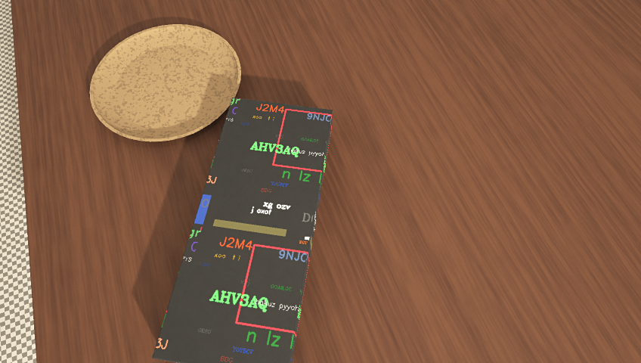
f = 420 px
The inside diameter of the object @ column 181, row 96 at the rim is 13 cm.
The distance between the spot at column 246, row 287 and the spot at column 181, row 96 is 20 cm.
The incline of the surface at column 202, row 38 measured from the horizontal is 25°.
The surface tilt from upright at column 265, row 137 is 90°.
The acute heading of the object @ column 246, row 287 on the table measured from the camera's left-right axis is 81°.
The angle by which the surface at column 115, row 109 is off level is 17°.
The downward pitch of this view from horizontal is 63°.
